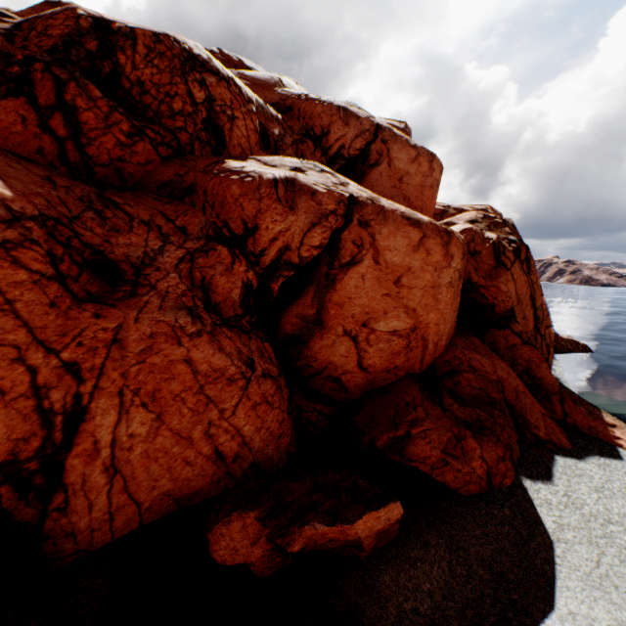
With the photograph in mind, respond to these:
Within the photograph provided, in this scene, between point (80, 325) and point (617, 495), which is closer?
point (80, 325)

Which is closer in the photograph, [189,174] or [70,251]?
[70,251]

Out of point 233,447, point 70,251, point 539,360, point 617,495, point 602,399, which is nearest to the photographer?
point 70,251

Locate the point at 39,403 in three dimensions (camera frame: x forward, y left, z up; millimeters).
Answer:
(8711, 7608, -2518)

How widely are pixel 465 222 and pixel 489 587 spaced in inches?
1007

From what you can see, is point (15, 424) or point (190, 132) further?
point (190, 132)

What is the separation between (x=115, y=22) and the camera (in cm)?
1493

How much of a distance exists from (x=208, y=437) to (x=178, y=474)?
151 cm

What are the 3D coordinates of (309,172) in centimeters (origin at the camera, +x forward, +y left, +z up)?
(1736, 19, 778)

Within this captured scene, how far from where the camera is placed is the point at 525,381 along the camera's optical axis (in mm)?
21078

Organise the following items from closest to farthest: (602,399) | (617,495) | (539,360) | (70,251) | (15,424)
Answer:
(15,424)
(70,251)
(617,495)
(539,360)
(602,399)

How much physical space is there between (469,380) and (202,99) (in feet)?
67.4

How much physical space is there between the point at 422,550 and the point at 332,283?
1156 centimetres

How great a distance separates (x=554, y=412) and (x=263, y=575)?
66.4 feet

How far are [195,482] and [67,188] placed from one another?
10.9m

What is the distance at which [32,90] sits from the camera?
12945mm

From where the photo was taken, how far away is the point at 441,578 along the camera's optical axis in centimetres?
1006

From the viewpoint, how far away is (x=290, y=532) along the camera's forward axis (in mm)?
8859

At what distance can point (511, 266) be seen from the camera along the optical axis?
24516mm

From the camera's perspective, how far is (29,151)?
13.3 metres

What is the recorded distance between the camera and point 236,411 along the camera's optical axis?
1199 centimetres

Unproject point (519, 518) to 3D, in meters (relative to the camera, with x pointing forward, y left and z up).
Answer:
(12.23, -8.08, -8.04)

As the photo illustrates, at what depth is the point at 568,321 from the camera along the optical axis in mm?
55875
